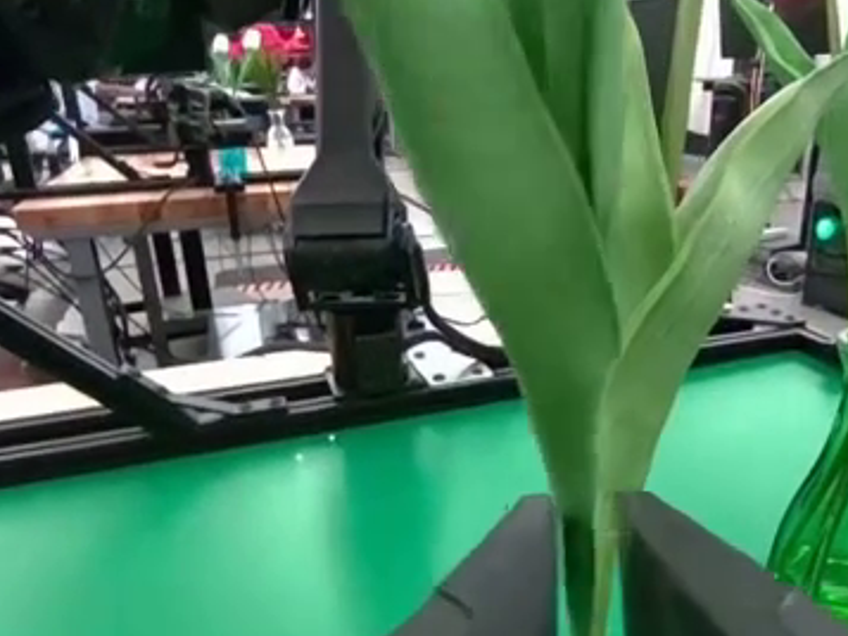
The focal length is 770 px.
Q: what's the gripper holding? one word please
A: plant
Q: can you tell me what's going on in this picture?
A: a gripper holds a leafy green stem over a bright green surface, with a black robot arm and a cluttered workspace behind it.
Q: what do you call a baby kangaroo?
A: a joey
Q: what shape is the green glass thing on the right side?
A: curvy, like a vase or bottle
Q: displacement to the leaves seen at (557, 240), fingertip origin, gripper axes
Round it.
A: left by 0.00 meters, up by 0.04 meters and forward by 0.02 meters
